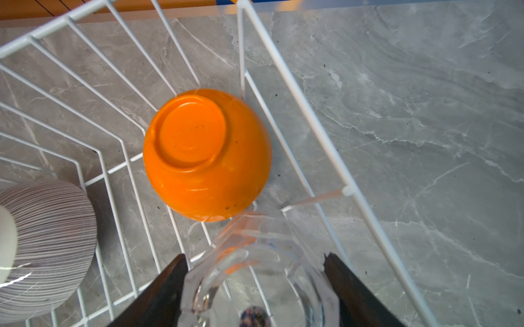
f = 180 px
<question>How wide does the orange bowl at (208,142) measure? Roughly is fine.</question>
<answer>4 inches.</answer>
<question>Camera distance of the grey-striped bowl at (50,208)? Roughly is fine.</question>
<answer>6 inches.</answer>
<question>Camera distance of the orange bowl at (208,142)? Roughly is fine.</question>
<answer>5 inches.</answer>
